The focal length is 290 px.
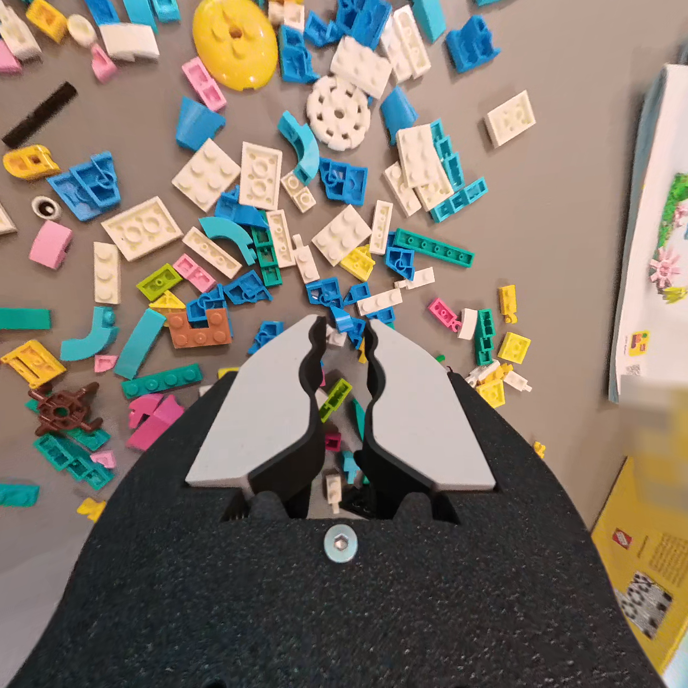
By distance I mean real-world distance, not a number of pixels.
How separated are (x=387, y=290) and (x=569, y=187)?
0.124 meters

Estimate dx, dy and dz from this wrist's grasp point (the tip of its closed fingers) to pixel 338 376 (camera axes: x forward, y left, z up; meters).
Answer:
(0.012, 0.003, -0.027)

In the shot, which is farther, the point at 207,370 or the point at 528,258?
the point at 528,258

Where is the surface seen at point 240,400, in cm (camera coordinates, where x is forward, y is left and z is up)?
(8.2, 2.9, -1.6)

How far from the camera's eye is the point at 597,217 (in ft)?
0.572

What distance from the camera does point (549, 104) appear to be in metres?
0.153

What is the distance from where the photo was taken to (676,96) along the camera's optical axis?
158 millimetres

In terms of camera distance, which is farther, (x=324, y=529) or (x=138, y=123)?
(x=138, y=123)

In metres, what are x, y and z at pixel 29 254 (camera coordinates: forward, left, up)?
(0.110, 0.120, 0.034)

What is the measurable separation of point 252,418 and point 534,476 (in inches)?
2.70

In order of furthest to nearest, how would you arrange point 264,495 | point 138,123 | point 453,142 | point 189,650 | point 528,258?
point 528,258 > point 453,142 > point 138,123 > point 264,495 > point 189,650

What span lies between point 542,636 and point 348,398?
4.81 inches

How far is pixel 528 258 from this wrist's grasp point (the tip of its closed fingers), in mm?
117

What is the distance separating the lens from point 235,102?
0.120 m

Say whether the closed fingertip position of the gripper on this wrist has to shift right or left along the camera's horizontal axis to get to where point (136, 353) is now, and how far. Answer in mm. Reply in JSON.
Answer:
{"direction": "left", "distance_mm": 89}

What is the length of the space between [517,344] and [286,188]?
0.505 feet

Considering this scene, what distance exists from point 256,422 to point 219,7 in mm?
153

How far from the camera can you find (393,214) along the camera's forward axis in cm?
14.5

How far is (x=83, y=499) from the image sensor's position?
136 millimetres

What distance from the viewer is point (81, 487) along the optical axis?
13.5cm

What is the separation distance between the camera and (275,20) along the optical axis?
0.115 metres

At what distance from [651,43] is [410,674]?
291mm

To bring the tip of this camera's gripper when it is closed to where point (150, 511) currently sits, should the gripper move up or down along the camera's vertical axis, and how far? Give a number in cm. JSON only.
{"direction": "down", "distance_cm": 4.3}

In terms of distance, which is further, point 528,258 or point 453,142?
point 528,258

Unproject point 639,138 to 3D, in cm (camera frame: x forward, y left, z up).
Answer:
(16.7, -17.0, 11.8)

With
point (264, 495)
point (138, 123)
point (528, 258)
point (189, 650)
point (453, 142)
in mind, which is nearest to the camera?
point (189, 650)

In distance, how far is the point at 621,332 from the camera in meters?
0.191
